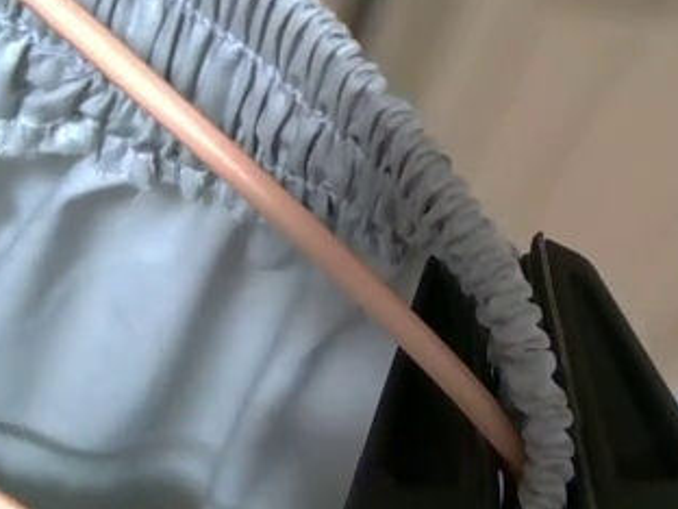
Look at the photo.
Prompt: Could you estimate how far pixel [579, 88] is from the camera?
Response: ~73.2 cm

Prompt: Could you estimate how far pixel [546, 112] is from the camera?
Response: ~75.8 cm

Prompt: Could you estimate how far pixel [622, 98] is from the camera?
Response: ~73.9 cm

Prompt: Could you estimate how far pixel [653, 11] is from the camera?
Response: ~65.6 cm

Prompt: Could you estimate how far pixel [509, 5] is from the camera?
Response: ~65.8 cm

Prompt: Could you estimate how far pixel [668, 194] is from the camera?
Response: ~83.3 cm

